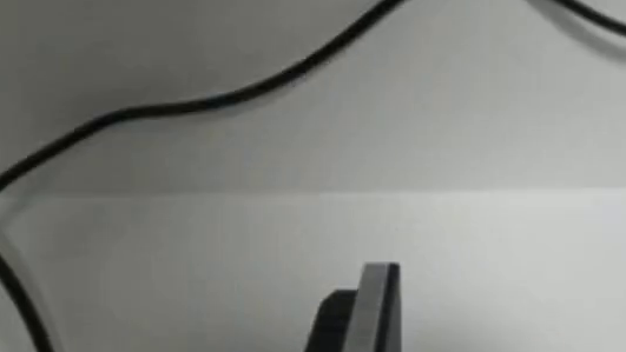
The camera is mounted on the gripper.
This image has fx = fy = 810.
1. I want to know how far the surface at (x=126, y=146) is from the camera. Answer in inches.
18.6 in
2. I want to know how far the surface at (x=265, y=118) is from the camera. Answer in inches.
18.1 in
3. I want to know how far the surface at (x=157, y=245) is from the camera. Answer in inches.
18.7 in
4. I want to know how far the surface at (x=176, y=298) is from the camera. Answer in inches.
17.7 in
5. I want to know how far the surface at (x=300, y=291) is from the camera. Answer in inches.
17.8 in
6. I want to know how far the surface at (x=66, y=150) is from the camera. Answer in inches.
18.0 in
